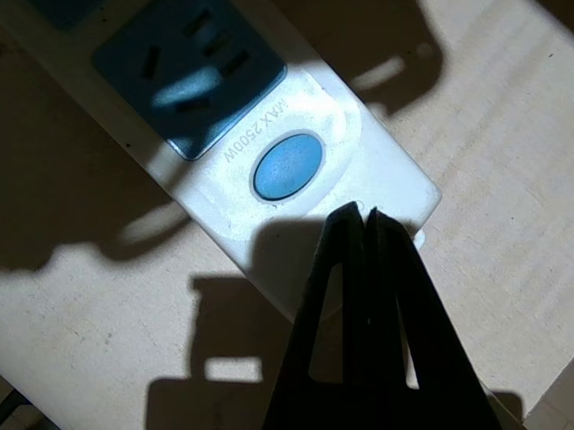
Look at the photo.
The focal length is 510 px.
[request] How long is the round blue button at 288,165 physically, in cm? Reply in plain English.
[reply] The physical length of the round blue button at 288,165 comes to roughly 2.3 centimeters.
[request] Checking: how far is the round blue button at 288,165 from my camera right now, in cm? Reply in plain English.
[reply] In this image, the depth of the round blue button at 288,165 is roughly 14.0 centimeters.
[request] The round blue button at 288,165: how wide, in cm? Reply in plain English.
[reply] The span of the round blue button at 288,165 from edge to edge is 1.4 centimeters.
